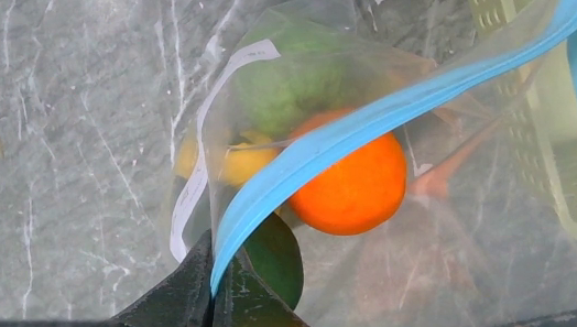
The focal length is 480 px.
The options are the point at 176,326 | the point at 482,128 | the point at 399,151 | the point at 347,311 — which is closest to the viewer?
the point at 176,326

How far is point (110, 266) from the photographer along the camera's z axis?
1.258 feet

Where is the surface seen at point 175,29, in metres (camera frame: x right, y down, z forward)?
(-0.084, -0.099, 0.349)

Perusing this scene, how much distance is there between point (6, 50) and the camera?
36.0 cm

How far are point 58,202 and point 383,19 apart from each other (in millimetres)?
289

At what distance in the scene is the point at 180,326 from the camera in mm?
75

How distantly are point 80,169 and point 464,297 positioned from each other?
0.315 m

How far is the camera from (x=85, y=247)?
0.382m

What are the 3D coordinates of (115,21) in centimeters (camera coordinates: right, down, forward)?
(-13.1, -10.7, 35.1)

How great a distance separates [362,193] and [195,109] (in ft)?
0.521

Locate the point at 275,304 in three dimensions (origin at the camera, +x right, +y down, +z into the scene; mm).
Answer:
(-2, 26, 88)

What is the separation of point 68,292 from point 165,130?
0.170 m

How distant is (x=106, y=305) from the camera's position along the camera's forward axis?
1.278ft

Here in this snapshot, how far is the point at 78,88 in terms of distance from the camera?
361 mm

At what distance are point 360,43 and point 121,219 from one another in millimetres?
229

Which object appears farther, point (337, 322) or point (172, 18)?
point (337, 322)

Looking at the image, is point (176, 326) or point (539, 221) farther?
point (539, 221)

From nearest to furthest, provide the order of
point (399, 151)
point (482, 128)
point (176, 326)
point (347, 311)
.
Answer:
1. point (176, 326)
2. point (399, 151)
3. point (482, 128)
4. point (347, 311)

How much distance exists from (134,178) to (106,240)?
60 millimetres

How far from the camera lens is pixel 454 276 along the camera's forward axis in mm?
362

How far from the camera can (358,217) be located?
0.260 meters

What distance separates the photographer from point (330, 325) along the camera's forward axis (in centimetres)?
37.6

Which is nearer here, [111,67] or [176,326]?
[176,326]
